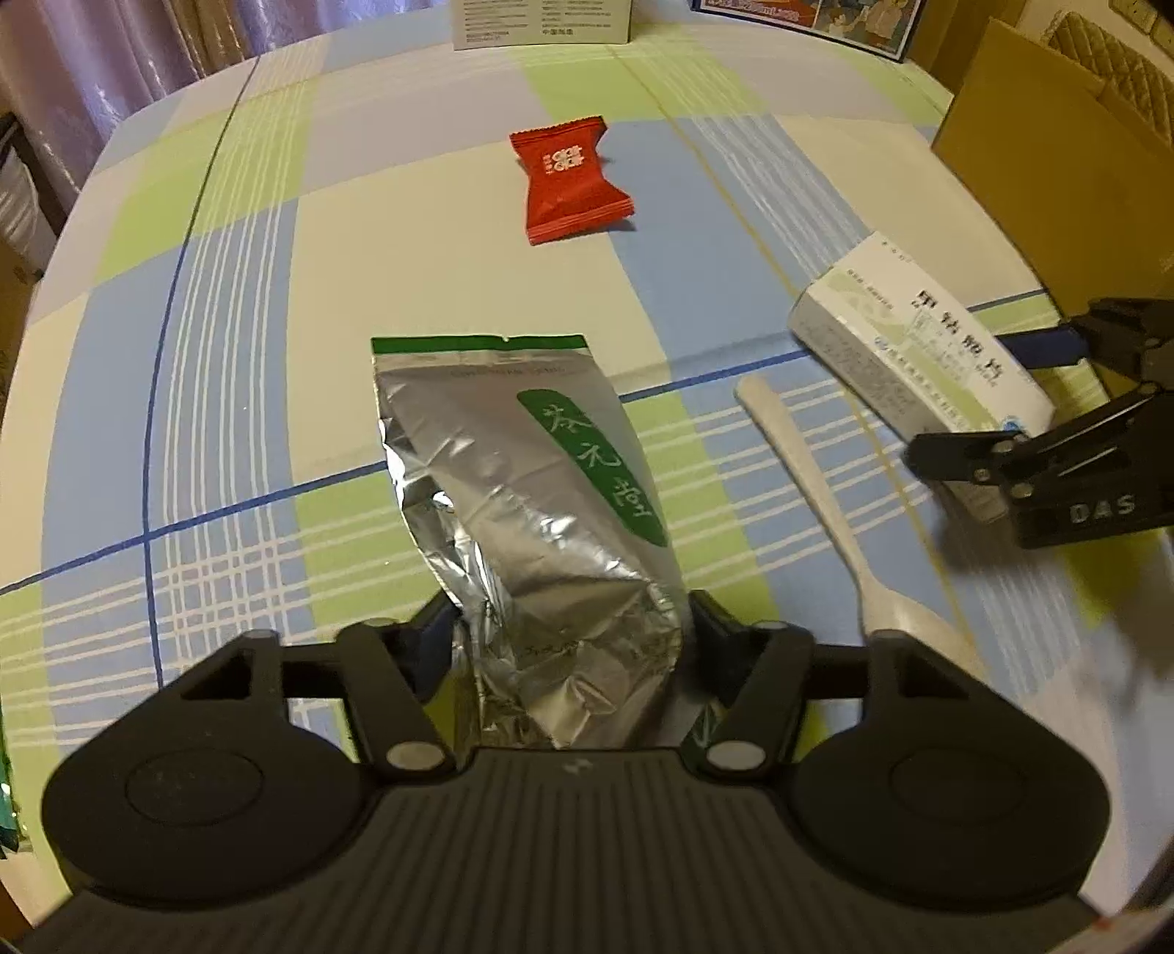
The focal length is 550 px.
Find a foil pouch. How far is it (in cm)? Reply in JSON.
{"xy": [528, 484], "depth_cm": 13.1}
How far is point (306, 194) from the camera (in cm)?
24.0
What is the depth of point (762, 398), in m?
0.197
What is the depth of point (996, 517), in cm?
17.5
